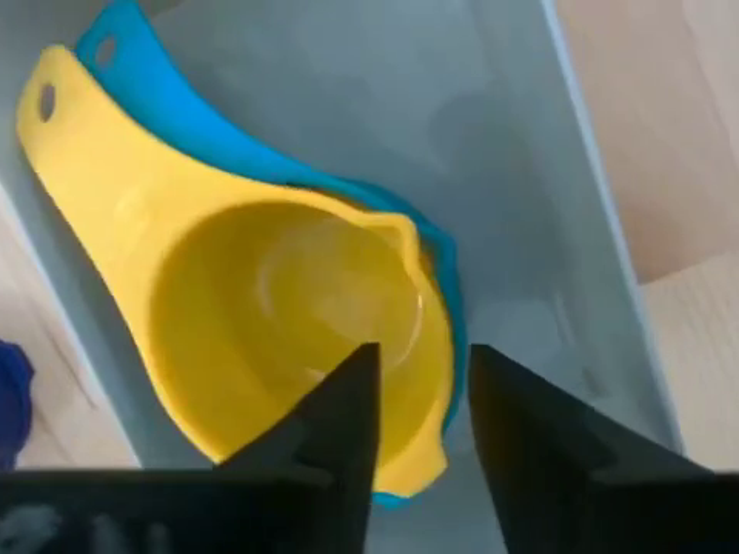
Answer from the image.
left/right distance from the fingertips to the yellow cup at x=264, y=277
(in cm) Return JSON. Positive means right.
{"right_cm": -4.9}
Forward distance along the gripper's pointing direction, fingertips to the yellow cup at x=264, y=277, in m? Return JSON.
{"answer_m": 0.045}
